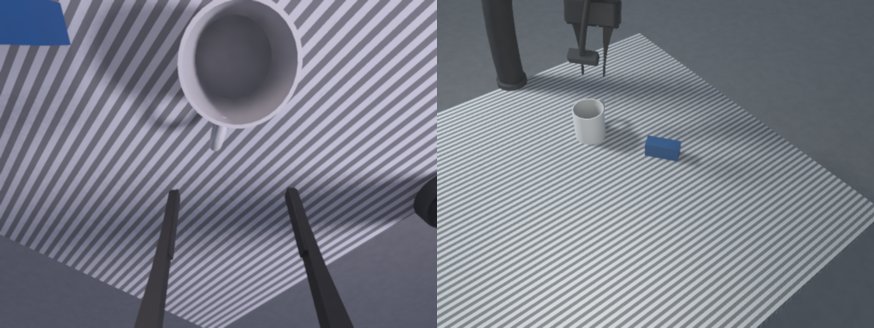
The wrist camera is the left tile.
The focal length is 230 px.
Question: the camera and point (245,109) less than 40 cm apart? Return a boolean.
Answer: true

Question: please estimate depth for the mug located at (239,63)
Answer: 23.0 cm

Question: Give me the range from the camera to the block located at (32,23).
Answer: 18.1 cm

